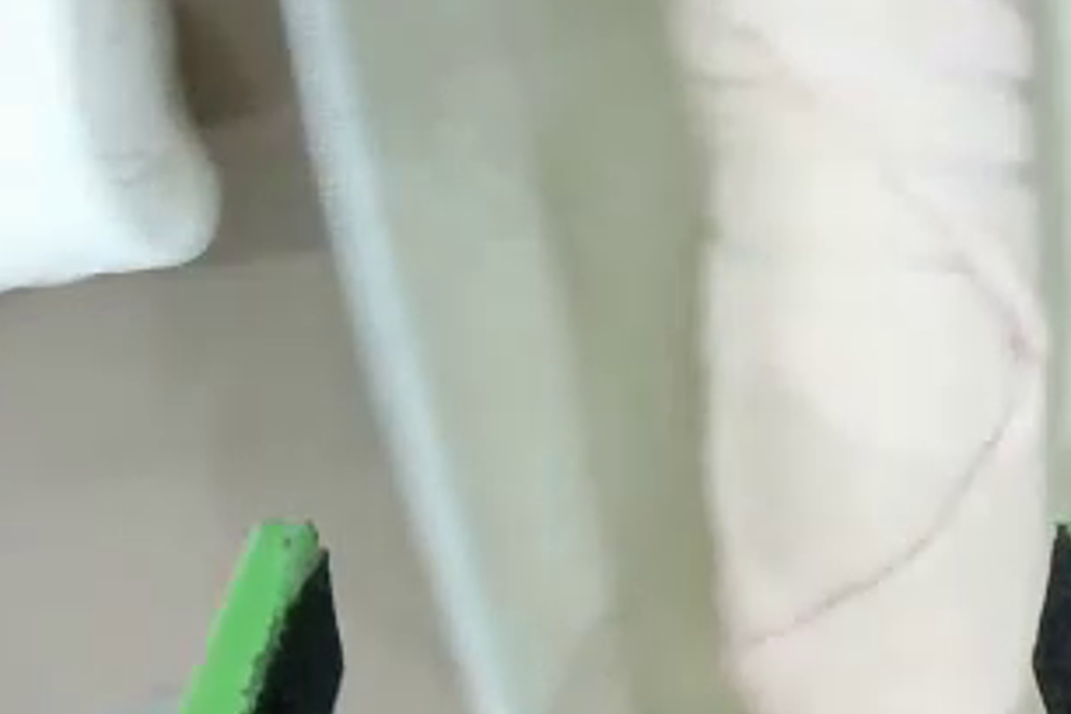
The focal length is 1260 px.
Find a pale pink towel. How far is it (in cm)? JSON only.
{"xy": [855, 8], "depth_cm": 24.3}
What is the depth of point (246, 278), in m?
0.317
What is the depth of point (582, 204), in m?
0.313
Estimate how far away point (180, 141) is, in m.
0.285
